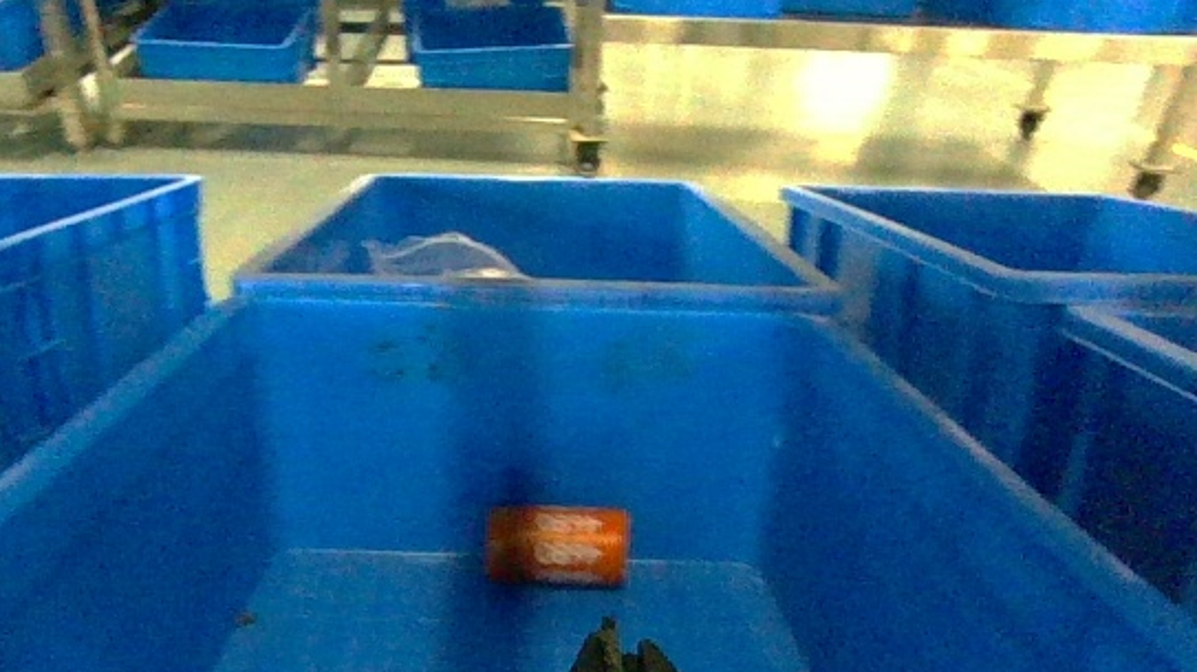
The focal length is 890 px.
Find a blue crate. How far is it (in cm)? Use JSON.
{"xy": [51, 571], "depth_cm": 27.9}
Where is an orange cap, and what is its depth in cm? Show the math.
Pixel: (561, 547)
Edges: (485, 542), (628, 548)
Size in the image = sqrt((628 - 485)^2 + (548 - 542)^2) = 143 px
Real size: about 7.8 cm
Distance = focal length * real size / size in the image = 890 * 7.8 / 143 = 48.5 cm
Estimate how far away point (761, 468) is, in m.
0.50
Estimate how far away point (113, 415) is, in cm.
32.2
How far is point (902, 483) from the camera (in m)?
0.35
